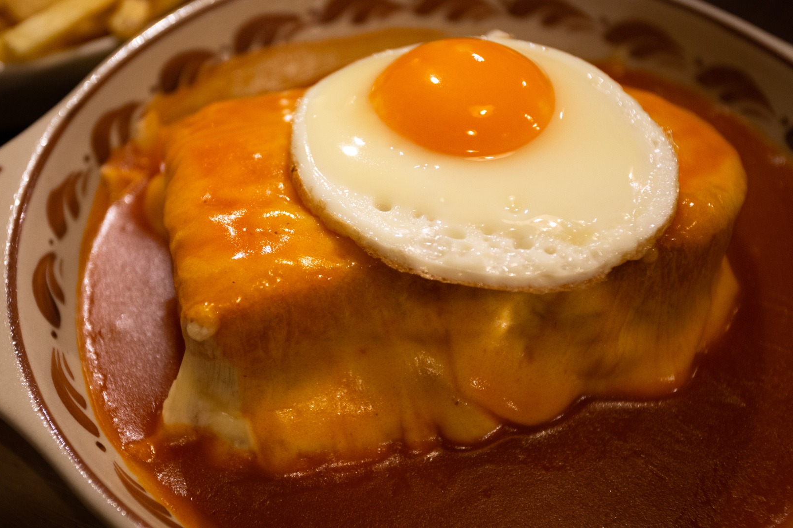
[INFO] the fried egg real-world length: 8.4 cm
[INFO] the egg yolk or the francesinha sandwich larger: the francesinha sandwich
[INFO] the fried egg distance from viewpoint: 19.3 cm
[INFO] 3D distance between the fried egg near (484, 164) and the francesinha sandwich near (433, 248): 2.5 cm
